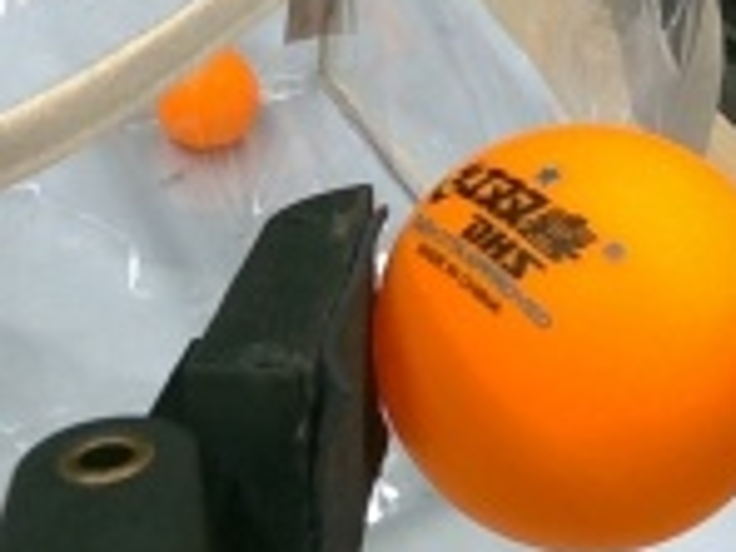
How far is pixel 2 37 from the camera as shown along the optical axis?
457mm

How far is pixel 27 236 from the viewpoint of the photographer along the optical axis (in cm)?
39.9

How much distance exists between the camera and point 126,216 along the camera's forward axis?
411 millimetres

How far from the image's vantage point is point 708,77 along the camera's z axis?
234mm

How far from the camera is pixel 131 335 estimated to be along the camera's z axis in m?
0.378

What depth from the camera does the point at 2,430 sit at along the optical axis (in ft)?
1.148

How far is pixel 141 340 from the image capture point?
1.235 ft

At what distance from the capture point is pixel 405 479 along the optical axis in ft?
1.175

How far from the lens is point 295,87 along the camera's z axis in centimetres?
47.2
